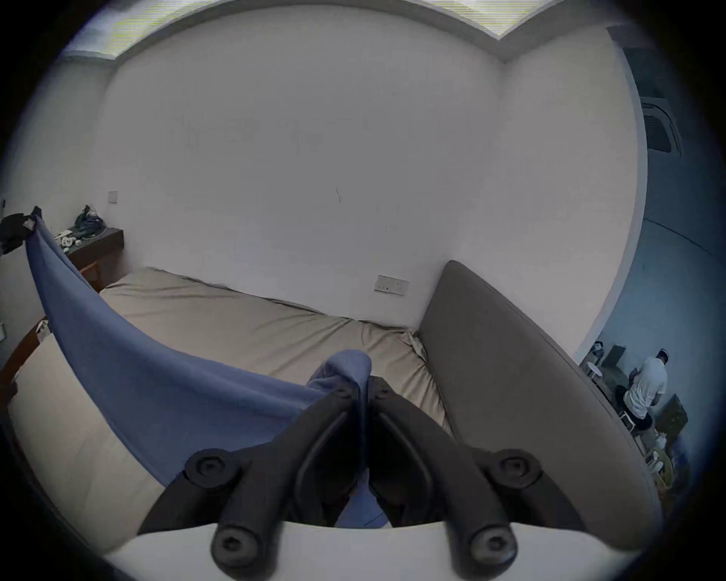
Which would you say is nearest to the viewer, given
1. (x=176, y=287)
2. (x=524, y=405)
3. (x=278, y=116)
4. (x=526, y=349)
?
(x=524, y=405)

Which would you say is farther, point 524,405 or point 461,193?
point 461,193

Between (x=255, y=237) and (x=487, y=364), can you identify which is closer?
(x=487, y=364)

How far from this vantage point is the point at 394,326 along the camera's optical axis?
50.61 inches

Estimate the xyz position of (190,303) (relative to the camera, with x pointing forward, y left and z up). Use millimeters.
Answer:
(896, 908, -68)

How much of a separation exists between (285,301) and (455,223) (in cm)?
103.2

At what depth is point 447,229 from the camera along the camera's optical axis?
3.437ft

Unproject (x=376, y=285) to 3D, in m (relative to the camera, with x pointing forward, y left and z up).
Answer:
(1.170, -0.076, 0.031)

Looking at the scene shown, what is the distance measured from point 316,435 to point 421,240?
110.2 centimetres

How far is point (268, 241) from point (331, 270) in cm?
36.7

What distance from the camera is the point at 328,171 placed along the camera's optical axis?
903 millimetres

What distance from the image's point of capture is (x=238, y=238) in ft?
3.32

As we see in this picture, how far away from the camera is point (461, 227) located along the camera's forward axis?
3.423 ft

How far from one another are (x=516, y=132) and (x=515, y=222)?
483mm

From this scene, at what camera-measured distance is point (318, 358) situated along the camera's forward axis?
885mm

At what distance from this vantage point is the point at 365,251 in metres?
1.08

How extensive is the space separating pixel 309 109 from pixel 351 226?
634 millimetres

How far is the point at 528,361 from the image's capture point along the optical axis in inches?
18.03

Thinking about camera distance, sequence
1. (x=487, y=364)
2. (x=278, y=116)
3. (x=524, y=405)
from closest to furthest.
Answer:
(x=524, y=405) < (x=487, y=364) < (x=278, y=116)

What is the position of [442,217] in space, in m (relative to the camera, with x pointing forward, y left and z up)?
(1.020, -0.409, 0.378)

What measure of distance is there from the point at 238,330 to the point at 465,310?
101.2 cm

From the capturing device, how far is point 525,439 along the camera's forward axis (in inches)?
14.39

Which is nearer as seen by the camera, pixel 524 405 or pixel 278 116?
pixel 524 405
